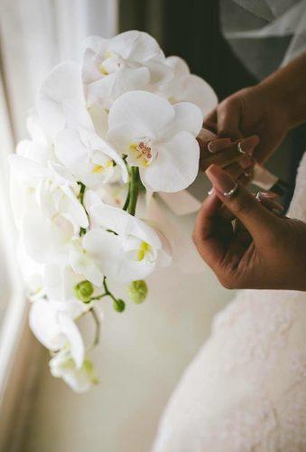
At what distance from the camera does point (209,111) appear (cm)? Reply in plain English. Point (209,111) has a depth from the camera of 77.8 cm.
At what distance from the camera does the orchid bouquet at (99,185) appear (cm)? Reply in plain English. The orchid bouquet at (99,185) has a depth from the camera of 65.4 cm.
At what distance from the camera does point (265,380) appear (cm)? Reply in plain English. Point (265,380) has a depth from the camera of 90.0 cm.
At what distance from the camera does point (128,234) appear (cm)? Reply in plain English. Point (128,234) has a depth from the camera of 63.1 cm.
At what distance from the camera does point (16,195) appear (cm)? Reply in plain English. Point (16,195) has a depth from the camera of 71.1 cm.
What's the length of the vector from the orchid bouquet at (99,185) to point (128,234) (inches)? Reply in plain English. The Euclidean distance from the orchid bouquet at (99,185) to point (128,234) measures 2.5 in.
